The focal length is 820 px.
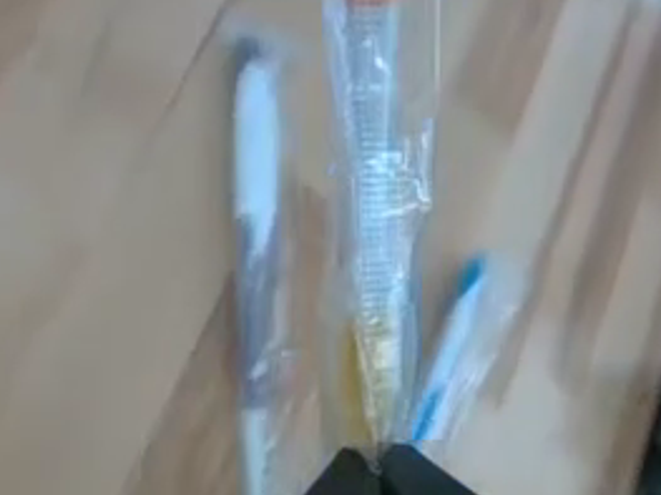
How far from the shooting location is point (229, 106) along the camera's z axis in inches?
10.58

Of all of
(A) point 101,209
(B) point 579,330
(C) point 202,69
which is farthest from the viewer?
(B) point 579,330

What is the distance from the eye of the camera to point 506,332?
0.336 m

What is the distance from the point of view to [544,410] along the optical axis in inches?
13.60

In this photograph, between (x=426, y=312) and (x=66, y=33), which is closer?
(x=66, y=33)

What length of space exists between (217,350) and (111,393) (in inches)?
1.46

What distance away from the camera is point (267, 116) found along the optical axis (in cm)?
27.1

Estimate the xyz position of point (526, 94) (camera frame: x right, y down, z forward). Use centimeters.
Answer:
(8.3, -6.4, 35.8)

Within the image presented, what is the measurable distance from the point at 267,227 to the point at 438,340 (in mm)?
85

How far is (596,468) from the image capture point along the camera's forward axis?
36.3 cm

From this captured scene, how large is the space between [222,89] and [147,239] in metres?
0.057

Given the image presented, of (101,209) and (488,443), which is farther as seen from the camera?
(488,443)

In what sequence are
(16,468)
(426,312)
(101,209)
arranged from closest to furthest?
(16,468), (101,209), (426,312)

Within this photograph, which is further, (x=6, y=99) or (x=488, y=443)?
(x=488, y=443)

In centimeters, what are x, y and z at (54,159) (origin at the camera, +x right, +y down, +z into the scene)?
(-7.8, -2.5, 23.2)

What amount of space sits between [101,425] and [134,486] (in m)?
0.021

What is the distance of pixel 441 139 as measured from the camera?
324 mm

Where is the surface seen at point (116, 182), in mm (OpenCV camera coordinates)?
(-63, -19, 243)

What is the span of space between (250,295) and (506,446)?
5.42 inches

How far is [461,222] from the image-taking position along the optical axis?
326 mm

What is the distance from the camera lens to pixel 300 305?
0.277 metres

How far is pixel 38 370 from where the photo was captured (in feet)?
0.729

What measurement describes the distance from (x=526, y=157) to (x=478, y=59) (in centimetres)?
4.6
